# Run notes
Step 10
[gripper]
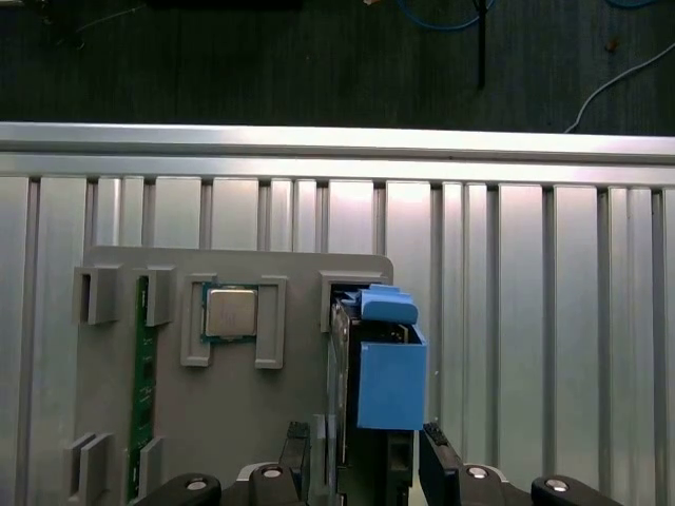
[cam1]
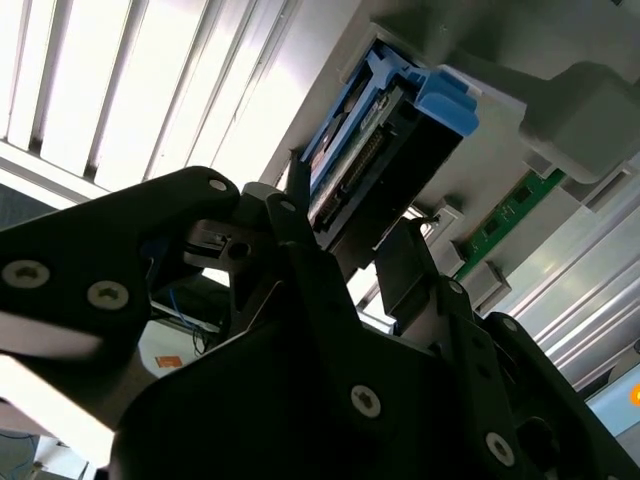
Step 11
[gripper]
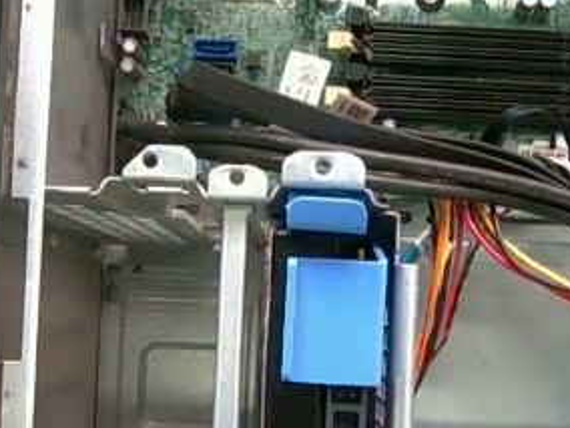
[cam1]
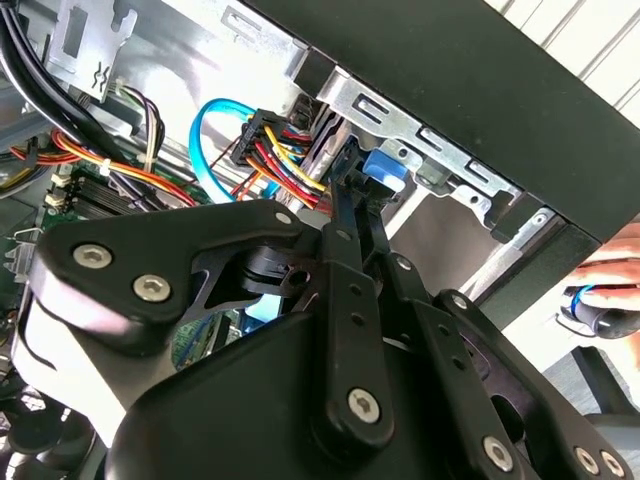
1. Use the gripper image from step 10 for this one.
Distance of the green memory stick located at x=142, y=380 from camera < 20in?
Yes
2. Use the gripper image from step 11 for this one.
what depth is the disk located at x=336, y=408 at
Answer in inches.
Depth: 6.5in.
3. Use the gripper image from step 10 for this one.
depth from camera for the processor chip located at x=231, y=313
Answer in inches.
That's 10.3in.
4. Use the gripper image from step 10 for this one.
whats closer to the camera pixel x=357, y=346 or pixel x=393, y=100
Pixel x=357, y=346 is closer to the camera.
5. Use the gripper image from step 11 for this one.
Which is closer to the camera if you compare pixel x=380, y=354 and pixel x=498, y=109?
Pixel x=380, y=354, I think.
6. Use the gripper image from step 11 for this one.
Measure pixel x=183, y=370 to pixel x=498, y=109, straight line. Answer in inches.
They're about 6.3in apart.
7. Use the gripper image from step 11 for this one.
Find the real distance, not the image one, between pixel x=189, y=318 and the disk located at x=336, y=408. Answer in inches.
I get 6.3in.
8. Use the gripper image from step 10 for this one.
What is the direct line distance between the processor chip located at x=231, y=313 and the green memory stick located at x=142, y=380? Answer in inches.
Around 2.6in, point to point.
